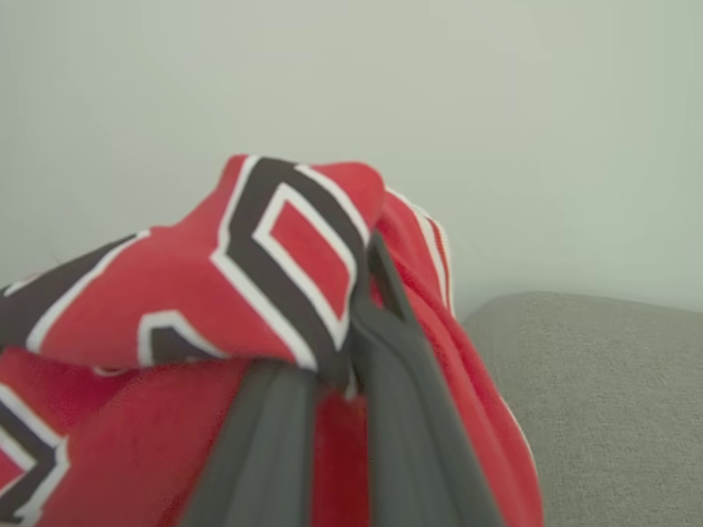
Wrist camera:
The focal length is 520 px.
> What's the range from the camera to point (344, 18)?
Around 48.4 cm.
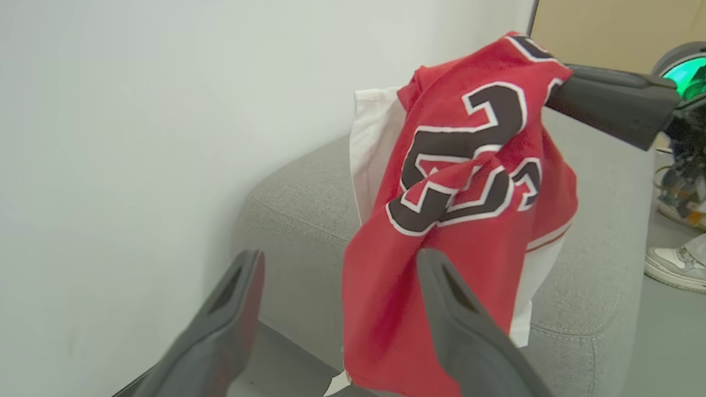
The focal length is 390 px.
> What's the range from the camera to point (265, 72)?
Around 64.2 cm.
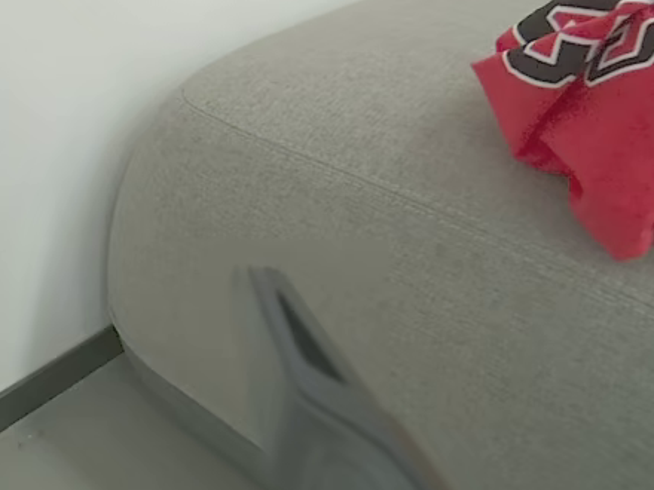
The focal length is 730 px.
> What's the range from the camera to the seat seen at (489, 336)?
Around 42.9 cm.
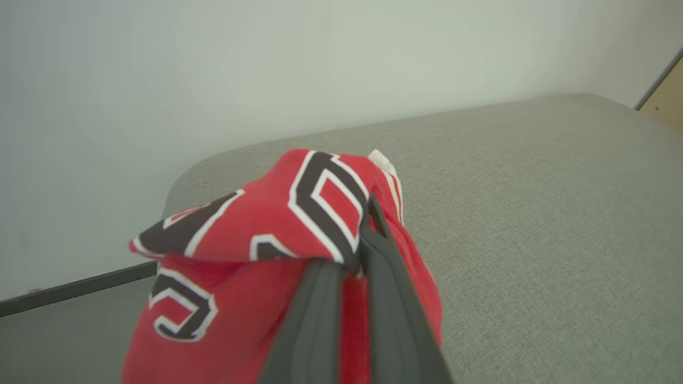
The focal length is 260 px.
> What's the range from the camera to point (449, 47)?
Around 43.0 cm.
